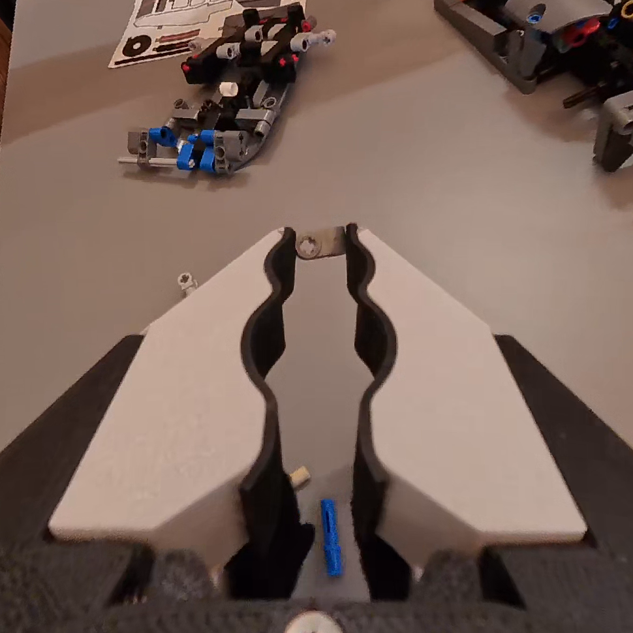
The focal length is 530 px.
Query: Camera-wise, the spot at [176, 363] or the spot at [499, 82], which is closer?
Result: spot at [176, 363]
Query: does the spot at [573, 359] exceed 10 inches in distance from the camera
(yes/no)
Result: no
Query: Could you estimate how far the spot at [88, 220] is from the camera in inches?
Result: 12.1
